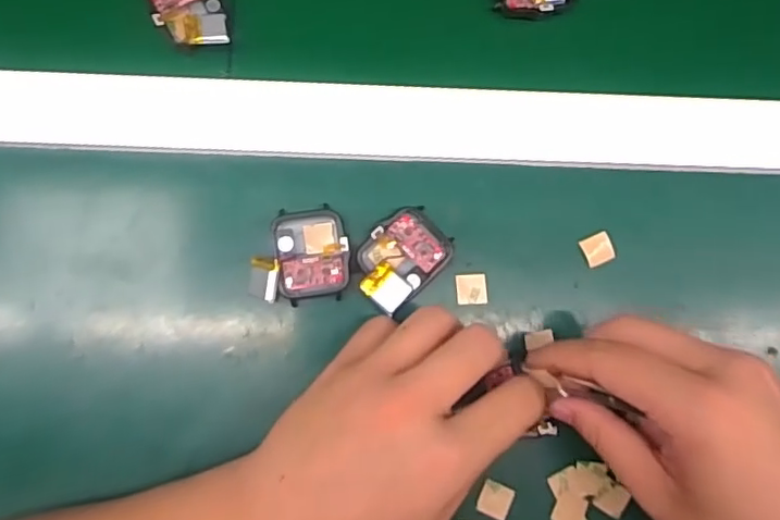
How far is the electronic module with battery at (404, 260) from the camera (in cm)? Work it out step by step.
Edges: (361, 292), (434, 224)
Real size ≈ 5.0 cm
Apparent size = √((434 − 361)² + (292 − 224)²) = 100 px
Focal length ≈ 630 px
Distance from the camera = focal length × real size / apparent size = 630 × 5.0 / 100 = 31.5 cm
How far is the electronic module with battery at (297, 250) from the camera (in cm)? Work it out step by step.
Edges: (295, 211), (295, 308)
Real size ≈ 4.9 cm
Apparent size = 308 − 211 = 97 px
Distance from the camera = focal length × real size / apparent size = 630 × 4.9 / 97 = 31.8 cm
